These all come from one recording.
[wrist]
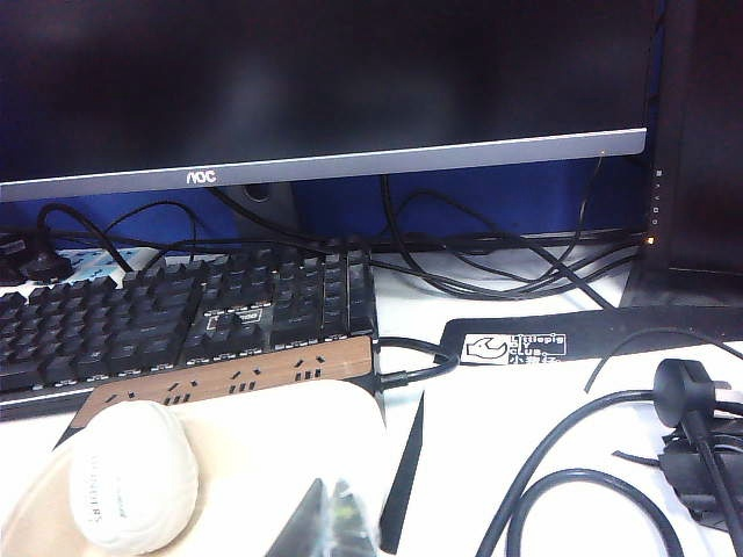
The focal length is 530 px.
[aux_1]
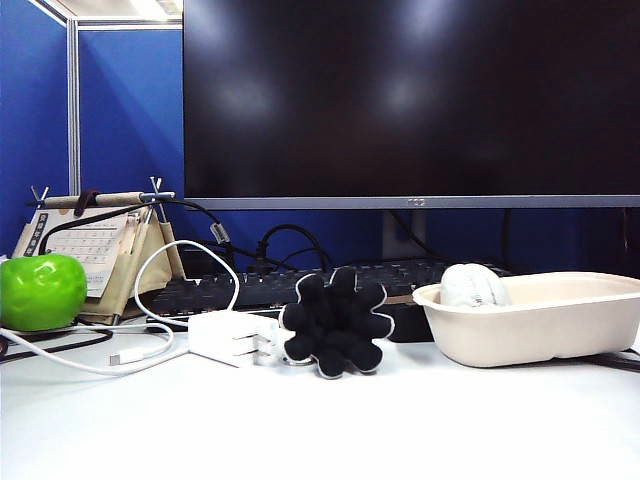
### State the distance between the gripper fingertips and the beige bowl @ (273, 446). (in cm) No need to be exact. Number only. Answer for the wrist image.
22

